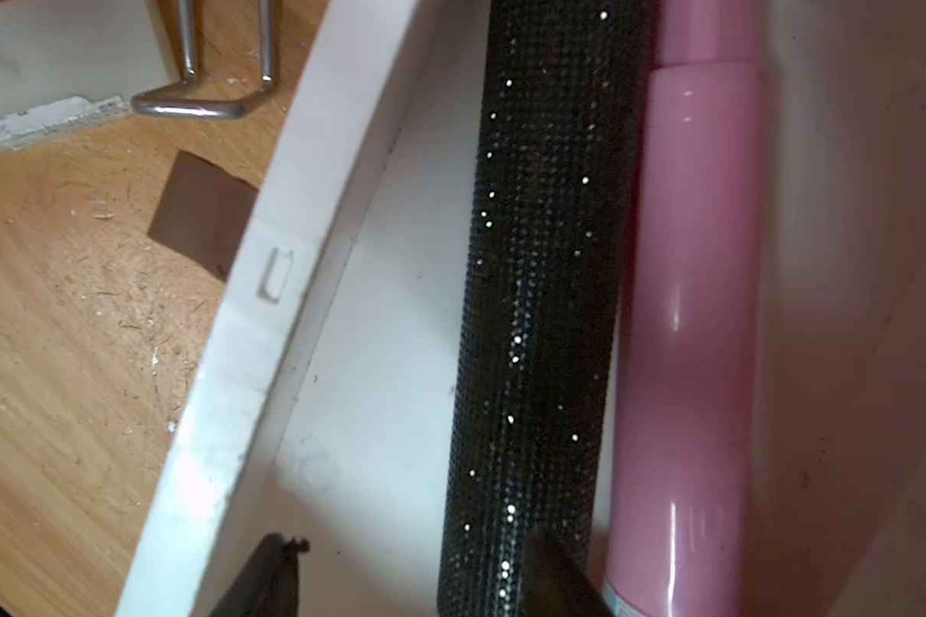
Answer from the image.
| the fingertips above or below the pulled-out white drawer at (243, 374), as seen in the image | below |
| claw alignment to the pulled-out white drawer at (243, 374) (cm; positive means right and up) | (-3, +3) |
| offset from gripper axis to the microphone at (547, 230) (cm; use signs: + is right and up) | (+3, +4) |
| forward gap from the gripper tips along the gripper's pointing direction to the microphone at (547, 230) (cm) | 6 |
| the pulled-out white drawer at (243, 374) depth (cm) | 10 |
